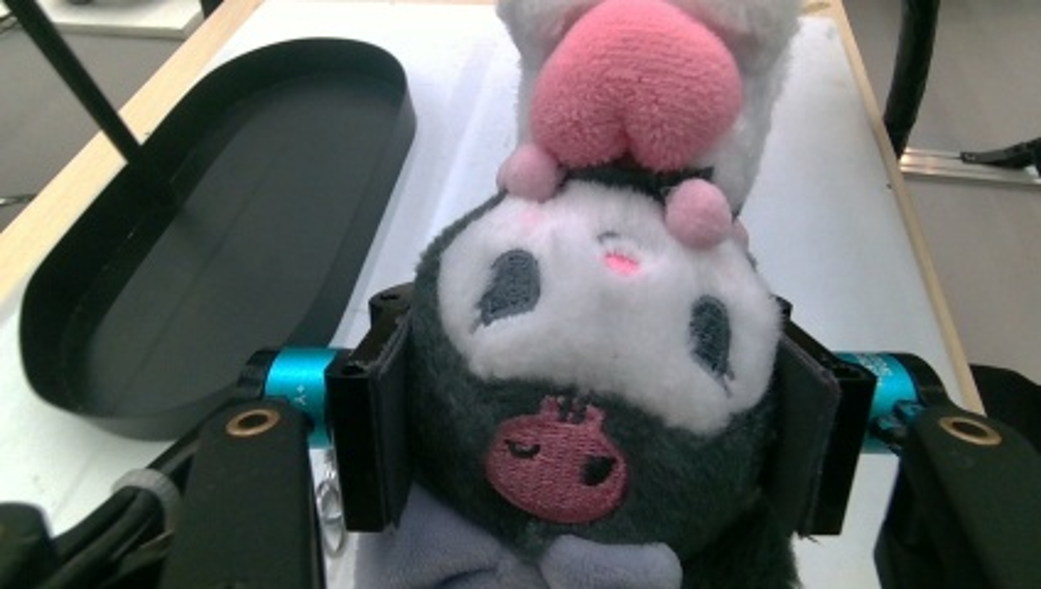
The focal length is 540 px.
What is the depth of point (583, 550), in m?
0.063
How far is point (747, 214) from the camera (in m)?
0.311
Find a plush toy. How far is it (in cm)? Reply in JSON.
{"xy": [595, 315], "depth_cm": 6.1}
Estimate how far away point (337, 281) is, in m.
0.274
